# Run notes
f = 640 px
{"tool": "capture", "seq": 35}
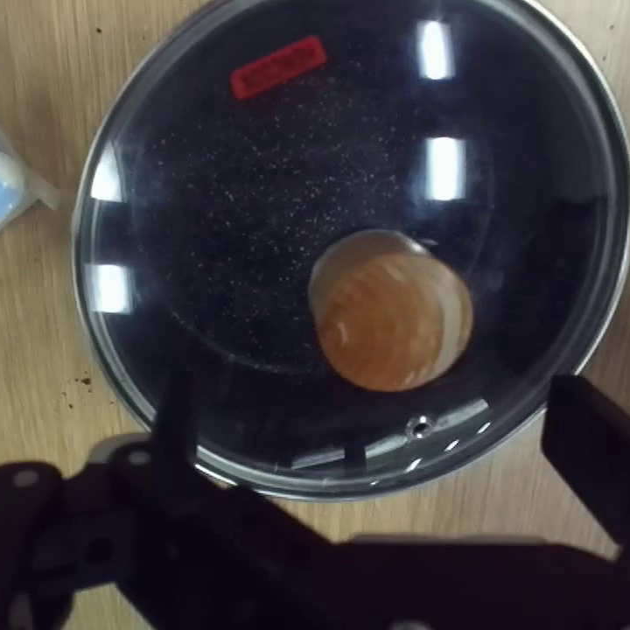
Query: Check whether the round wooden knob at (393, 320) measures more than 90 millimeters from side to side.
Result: no
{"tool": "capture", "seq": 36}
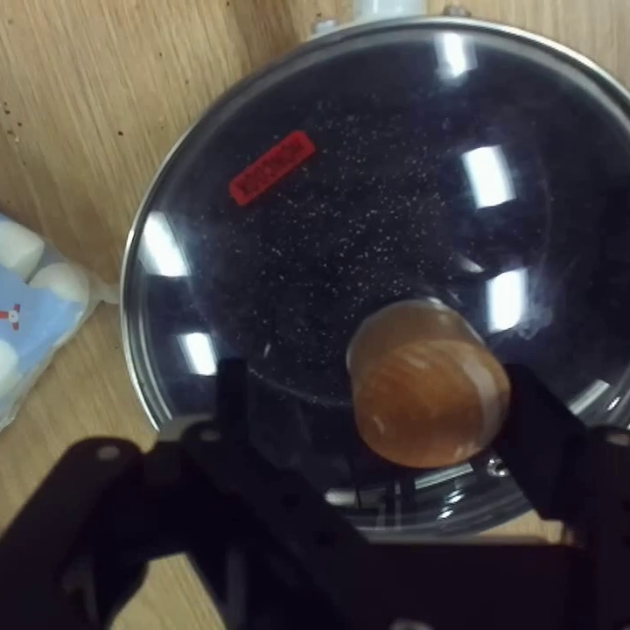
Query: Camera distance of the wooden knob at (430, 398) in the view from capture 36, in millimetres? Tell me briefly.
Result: Roughly 140 millimeters.
